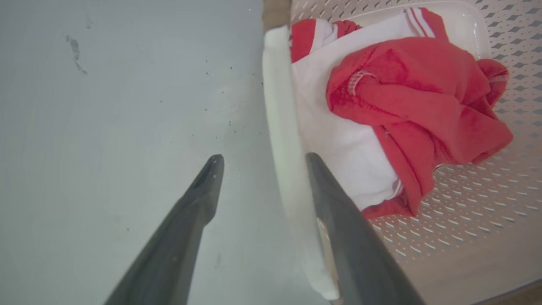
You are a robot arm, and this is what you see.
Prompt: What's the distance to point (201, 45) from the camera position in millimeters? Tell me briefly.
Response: The camera is separated from point (201, 45) by 242 mm.

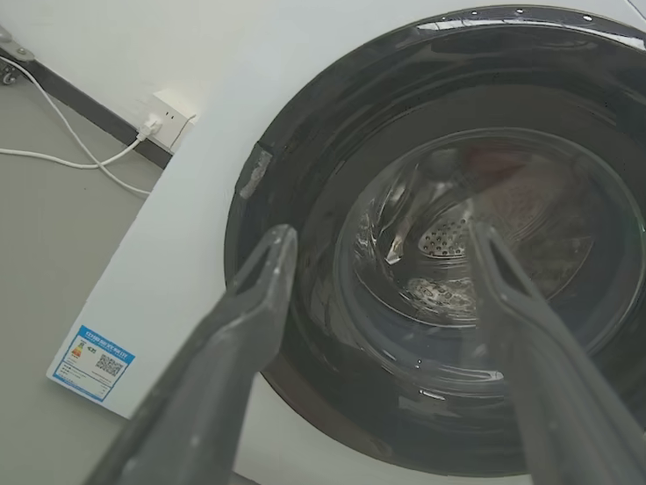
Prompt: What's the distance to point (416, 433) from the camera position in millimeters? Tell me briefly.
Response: The camera is separated from point (416, 433) by 490 mm.

